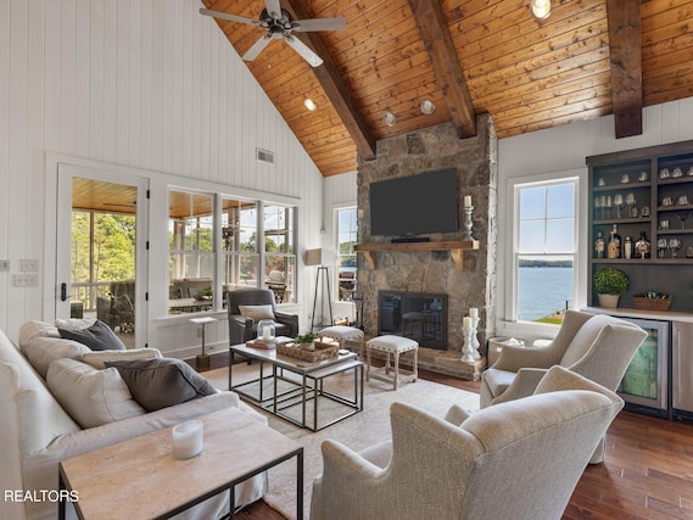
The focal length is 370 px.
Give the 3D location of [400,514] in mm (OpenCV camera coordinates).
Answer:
(164, 771, 1108)

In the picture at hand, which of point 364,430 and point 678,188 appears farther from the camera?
point 678,188

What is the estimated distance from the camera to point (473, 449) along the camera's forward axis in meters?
0.84

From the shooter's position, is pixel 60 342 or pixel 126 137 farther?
pixel 126 137

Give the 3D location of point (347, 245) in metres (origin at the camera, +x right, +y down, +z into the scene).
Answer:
(0.03, -0.26, 6.65)

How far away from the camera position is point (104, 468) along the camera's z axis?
1.39 metres

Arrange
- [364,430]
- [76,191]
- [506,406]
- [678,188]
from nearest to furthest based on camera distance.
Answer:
[506,406] → [364,430] → [678,188] → [76,191]

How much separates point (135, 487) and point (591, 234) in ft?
14.1

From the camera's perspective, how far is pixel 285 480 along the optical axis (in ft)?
7.40

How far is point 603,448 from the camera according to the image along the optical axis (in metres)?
2.41

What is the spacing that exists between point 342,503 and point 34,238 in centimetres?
420

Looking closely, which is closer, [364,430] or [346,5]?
[364,430]

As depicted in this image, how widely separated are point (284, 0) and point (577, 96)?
3.38 m

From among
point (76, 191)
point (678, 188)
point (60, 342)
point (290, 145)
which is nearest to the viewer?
point (60, 342)

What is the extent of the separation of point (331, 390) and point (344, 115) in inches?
143

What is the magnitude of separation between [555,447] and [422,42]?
13.9 ft

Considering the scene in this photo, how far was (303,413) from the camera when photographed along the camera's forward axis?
2897 millimetres

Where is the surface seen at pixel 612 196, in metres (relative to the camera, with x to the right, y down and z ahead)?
(2.83, -0.67, 3.81)

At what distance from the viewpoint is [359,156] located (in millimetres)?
5695

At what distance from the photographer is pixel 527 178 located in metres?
4.33

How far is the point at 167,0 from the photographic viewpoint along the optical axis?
481cm

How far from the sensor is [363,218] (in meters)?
5.70

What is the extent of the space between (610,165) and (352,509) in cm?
411
